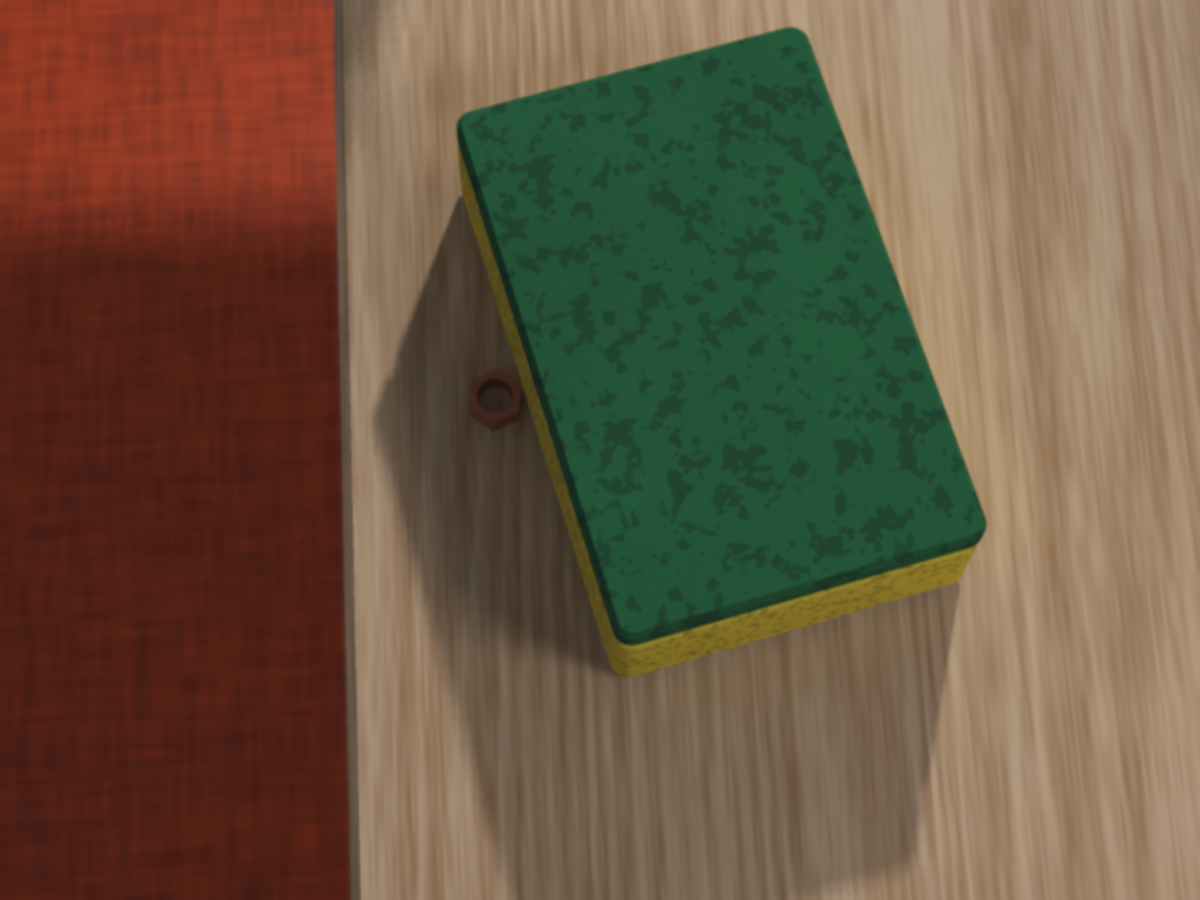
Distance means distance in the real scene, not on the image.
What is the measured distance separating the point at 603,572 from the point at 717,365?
4.4cm

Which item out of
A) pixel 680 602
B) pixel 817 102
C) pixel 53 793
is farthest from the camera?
pixel 53 793

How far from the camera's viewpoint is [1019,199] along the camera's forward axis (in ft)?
1.68

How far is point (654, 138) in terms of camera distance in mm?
481

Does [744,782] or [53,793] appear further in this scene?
[53,793]

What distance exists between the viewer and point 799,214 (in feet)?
1.56

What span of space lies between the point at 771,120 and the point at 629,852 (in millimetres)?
137

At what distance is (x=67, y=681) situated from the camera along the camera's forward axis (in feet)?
3.89

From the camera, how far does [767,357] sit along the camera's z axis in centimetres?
46.7

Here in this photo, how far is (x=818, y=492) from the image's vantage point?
1.504ft

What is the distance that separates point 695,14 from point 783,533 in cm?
12.3

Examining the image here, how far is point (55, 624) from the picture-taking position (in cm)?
119.5

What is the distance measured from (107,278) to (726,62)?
0.81 m

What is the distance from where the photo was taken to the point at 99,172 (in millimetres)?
1270

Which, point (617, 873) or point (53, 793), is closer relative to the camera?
point (617, 873)

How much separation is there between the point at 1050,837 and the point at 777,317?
10.6 centimetres

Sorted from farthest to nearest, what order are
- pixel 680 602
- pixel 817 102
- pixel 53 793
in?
1. pixel 53 793
2. pixel 817 102
3. pixel 680 602

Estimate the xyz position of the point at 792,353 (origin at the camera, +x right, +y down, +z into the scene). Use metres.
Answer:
(0.035, -0.017, 0.467)

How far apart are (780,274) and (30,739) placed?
30.70 inches

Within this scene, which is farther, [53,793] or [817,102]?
[53,793]

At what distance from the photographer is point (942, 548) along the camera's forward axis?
0.46 m

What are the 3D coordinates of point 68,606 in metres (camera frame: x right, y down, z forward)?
(-0.245, 0.072, 1.198)

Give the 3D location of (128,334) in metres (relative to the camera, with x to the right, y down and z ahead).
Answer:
(-0.226, -0.055, 1.242)
